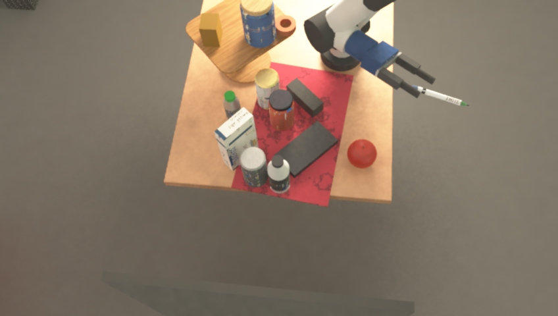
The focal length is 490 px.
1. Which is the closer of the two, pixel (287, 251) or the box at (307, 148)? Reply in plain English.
The box at (307, 148) is the nearer one.
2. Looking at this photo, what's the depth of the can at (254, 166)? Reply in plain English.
I'd say 1.23m.
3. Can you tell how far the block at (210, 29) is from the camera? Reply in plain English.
About 1.28m from the camera.
